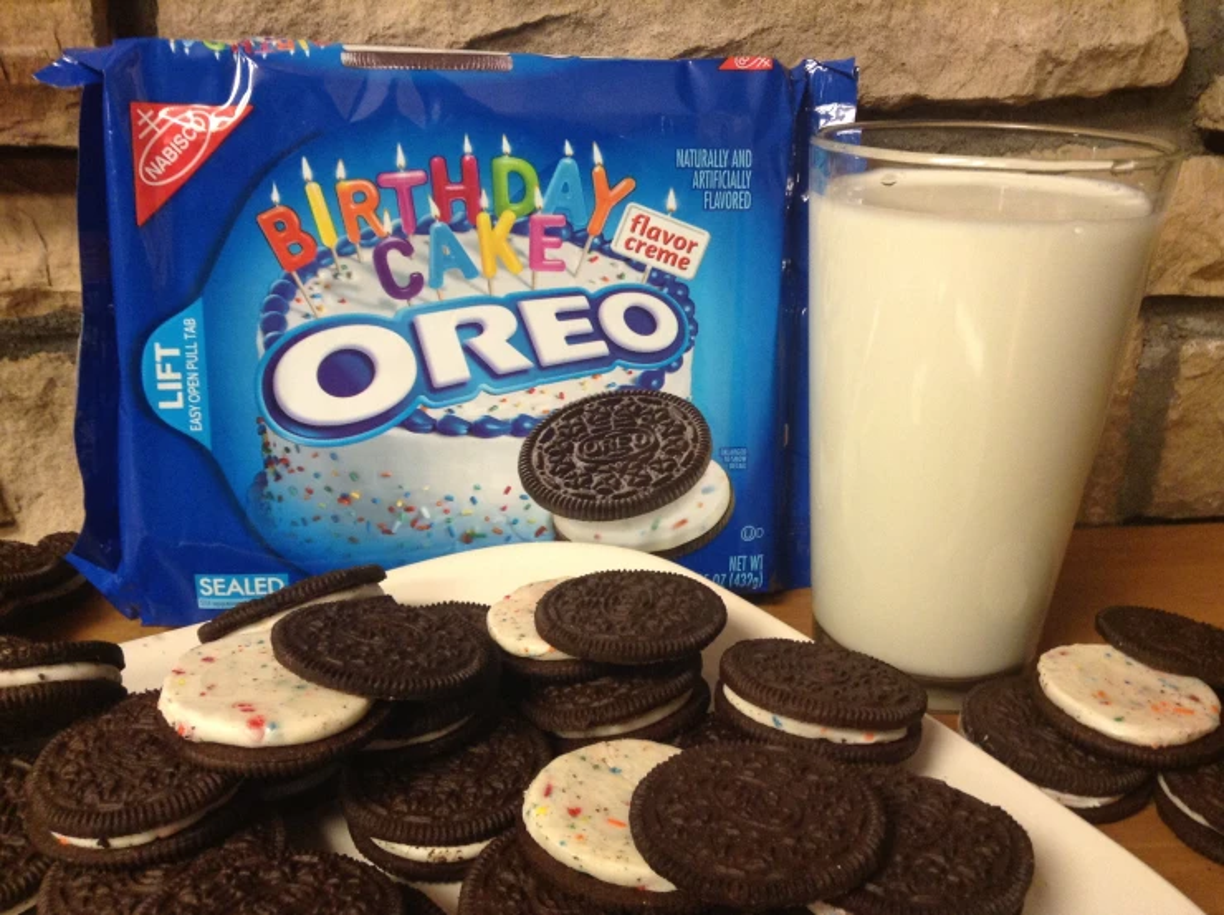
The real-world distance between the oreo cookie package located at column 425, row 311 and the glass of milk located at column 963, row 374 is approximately 15 cm.
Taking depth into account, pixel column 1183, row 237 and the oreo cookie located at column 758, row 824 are 25 cm apart.
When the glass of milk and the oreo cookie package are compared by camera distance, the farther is the oreo cookie package.
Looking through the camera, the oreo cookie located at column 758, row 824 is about 32 cm away.
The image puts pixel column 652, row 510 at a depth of 44 cm.
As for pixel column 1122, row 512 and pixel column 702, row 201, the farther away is pixel column 1122, row 512.
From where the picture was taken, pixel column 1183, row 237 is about 48 cm away.
